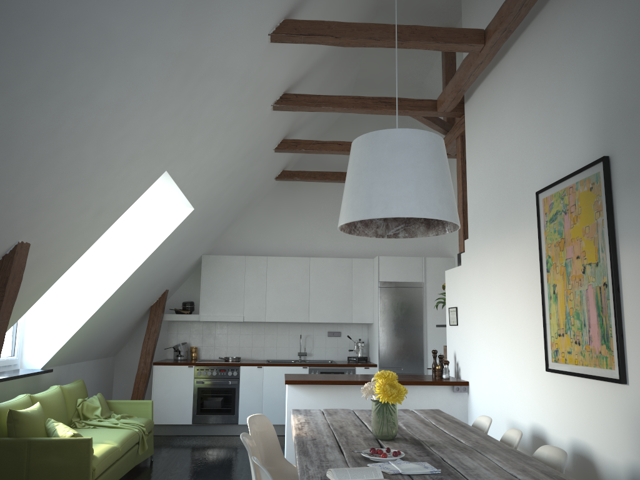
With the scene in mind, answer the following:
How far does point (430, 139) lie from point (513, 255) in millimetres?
1564

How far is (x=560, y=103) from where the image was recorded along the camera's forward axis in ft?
11.5

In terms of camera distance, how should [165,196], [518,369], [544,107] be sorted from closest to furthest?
[544,107] → [518,369] → [165,196]

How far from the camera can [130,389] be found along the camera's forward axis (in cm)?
779

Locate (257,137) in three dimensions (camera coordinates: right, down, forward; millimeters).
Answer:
(-651, -1059, 5746)

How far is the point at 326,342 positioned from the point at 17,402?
4536mm

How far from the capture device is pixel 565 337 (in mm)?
3317

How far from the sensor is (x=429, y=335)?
7.45 m

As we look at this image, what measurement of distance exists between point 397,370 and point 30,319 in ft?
14.5

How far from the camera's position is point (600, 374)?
2.96 metres

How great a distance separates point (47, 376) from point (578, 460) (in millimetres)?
4849

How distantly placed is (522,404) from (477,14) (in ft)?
11.2

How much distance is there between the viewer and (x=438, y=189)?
9.69ft

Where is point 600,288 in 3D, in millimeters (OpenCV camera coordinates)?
(1502, 259, 2963)

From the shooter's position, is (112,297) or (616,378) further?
(112,297)

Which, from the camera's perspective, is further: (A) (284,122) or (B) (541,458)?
(A) (284,122)

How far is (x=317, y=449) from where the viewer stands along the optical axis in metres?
2.78

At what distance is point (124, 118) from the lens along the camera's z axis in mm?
3225

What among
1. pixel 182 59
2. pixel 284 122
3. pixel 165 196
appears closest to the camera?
pixel 182 59

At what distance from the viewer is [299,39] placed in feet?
13.4

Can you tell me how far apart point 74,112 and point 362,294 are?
5.49 meters

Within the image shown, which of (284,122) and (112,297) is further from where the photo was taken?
(284,122)

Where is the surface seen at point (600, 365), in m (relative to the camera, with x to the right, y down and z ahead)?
(1.50, 0.67, 2.96)
